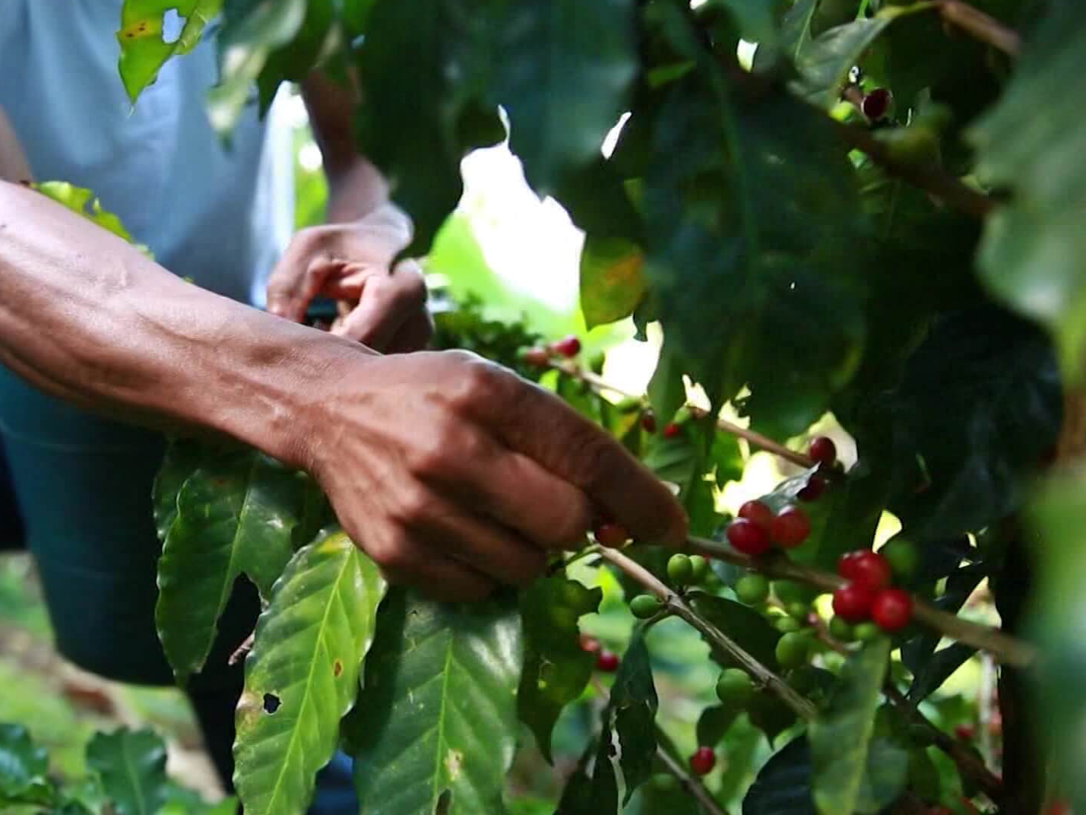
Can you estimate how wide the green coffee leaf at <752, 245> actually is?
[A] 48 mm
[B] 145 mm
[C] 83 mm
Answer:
[C] 83 mm
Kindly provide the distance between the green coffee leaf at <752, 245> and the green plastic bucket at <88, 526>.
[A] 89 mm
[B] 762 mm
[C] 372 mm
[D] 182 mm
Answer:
[B] 762 mm
